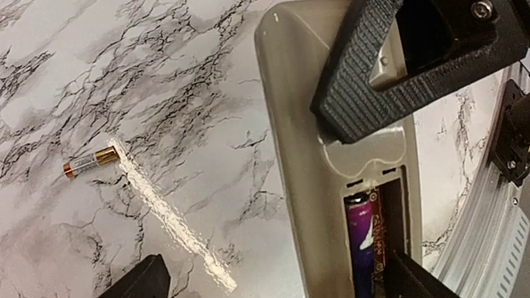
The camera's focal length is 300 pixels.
Question: Which side of the image would the small gold-ended battery @ (84, 164) move toward on its way to the purple-wrapped cylindrical battery @ (359, 206), the left or the right?
Answer: Right.

Question: Does the purple-wrapped cylindrical battery @ (359, 206) have to move farther from or closer to the camera to get to the small gold-ended battery @ (84, 164)?
Answer: Farther.

